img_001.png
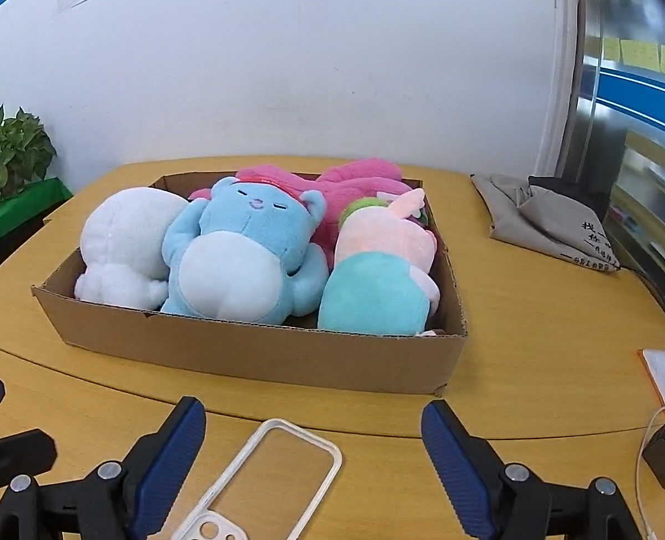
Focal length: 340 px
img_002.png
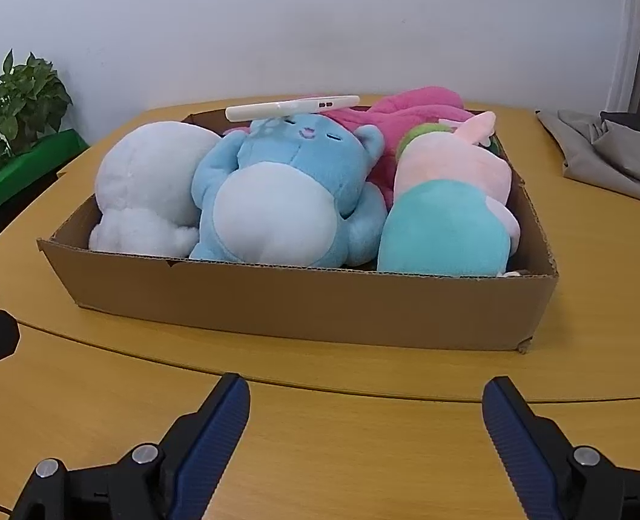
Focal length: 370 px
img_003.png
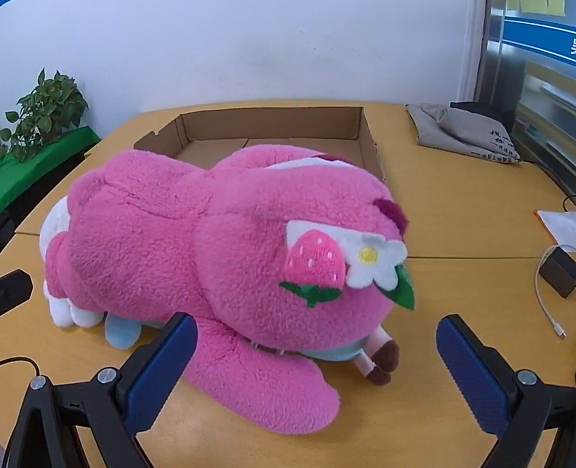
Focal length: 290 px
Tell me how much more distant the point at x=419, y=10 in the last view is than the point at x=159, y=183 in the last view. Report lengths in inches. Roughly 19.3 inches
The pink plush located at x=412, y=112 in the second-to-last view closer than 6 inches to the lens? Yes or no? No
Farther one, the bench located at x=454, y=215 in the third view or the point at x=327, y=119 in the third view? The point at x=327, y=119 in the third view
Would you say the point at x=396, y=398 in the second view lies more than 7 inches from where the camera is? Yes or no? Yes
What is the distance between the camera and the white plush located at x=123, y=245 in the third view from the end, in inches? Roughly 12.4 inches
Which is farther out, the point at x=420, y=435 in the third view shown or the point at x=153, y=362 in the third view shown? The point at x=420, y=435 in the third view shown
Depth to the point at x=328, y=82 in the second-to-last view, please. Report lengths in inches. Roughly 34.1 inches
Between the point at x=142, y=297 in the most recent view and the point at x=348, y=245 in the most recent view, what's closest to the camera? The point at x=348, y=245 in the most recent view
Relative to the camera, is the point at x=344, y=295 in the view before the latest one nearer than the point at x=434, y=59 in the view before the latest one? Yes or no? Yes
